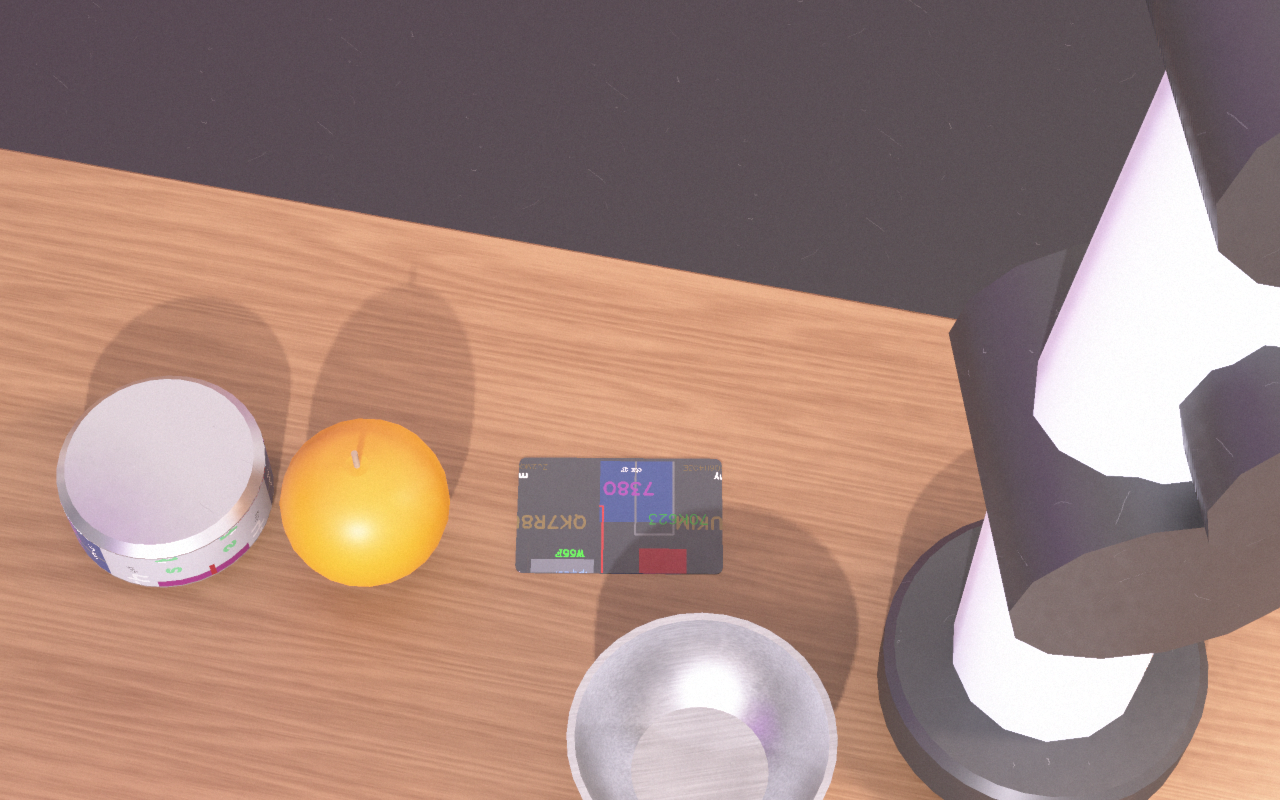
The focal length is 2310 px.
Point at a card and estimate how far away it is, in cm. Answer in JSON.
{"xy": [619, 516], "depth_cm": 96.7}
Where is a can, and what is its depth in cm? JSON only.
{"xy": [166, 481], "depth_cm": 93.7}
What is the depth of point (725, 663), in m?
0.914
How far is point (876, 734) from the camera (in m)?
0.920
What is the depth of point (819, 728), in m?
0.889
